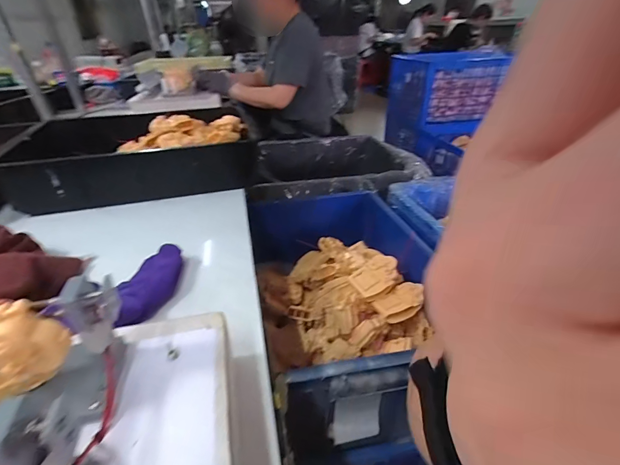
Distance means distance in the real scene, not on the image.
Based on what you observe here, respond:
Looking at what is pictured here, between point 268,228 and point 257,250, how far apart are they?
0.07 meters

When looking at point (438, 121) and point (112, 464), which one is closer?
point (112, 464)

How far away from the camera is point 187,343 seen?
27.9 cm

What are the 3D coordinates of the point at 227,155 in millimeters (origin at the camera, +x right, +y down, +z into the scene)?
(-165, -151, 664)

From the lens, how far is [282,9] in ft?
4.78

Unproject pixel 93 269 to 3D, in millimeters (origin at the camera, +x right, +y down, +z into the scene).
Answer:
(-324, 55, 485)

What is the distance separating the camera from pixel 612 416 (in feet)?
0.26

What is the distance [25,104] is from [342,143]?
1132 millimetres

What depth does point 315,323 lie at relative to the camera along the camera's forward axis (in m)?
0.68

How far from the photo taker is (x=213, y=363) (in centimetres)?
26.2

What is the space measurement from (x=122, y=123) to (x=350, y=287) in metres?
0.69

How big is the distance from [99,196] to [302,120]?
944mm

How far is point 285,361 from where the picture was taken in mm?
632

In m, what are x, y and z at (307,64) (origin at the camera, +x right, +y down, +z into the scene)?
(-0.013, -0.690, 1.424)

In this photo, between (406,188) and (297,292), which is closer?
(297,292)

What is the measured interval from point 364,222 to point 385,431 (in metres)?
0.46

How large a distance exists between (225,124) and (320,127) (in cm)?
71.7

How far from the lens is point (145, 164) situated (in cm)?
63.4

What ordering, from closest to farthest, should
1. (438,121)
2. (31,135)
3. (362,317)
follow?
(362,317) < (31,135) < (438,121)

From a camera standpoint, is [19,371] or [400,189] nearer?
[19,371]

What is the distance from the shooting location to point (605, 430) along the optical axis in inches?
3.06

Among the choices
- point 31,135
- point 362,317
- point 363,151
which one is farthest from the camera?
point 363,151

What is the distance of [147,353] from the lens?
271mm
